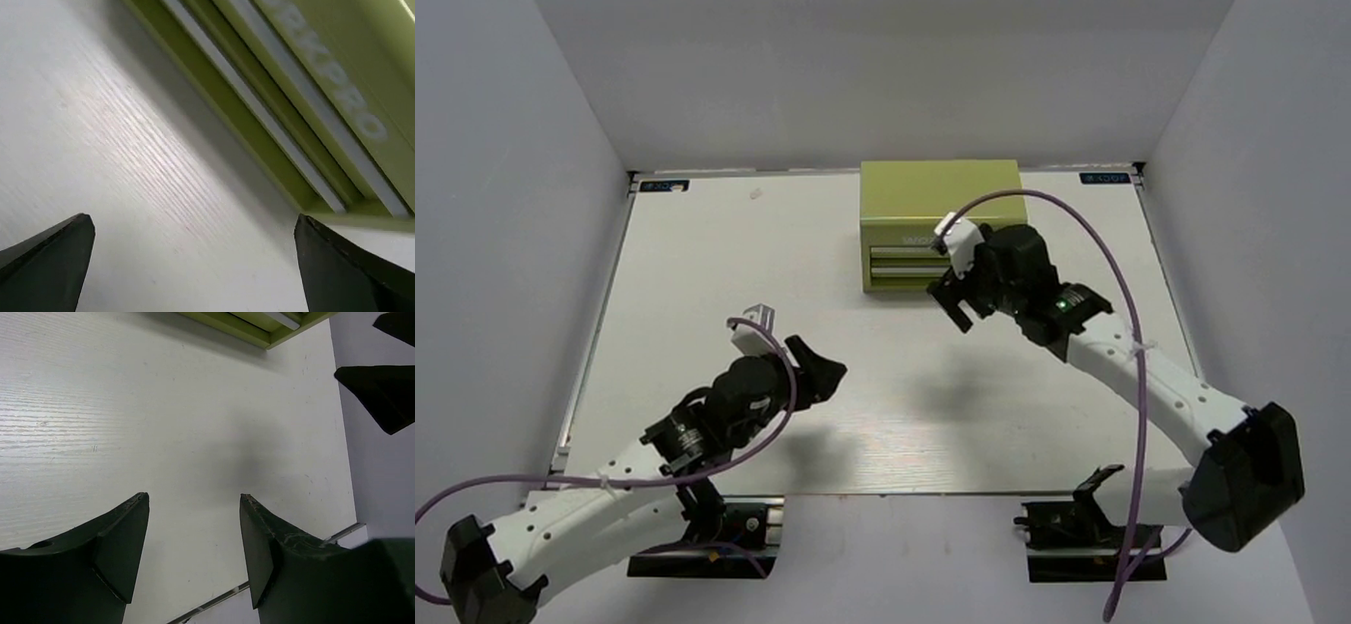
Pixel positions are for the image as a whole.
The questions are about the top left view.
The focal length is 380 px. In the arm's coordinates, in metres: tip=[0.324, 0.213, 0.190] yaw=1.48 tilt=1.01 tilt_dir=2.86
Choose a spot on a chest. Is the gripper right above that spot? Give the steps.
Chest: at (364, 60)
Going straight down, the gripper lands at: (140, 220)
Offset right in the image ≈ 0.076 m
Offset up in the image ≈ 0.073 m
Image right, in the arm's axes = (cos(yaw), sin(yaw)) = (cos(1.48), sin(1.48)) = (0.091, 0.996)
Image up, in the arm's axes = (-sin(yaw), cos(yaw)) = (-0.996, 0.091)
Move = offset right × image right + offset up × image up = 0.076 × (0.091, 0.996) + 0.073 × (-0.996, 0.091) = (-0.066, 0.082) m
New position = tip + move = (0.324, 0.213) + (-0.066, 0.082) = (0.258, 0.295) m
Length of the move = √((-0.066)² + 0.082²) = 0.105 m
Lined up (within 0.02 m)? 0.105 ≥ 0.02, so no
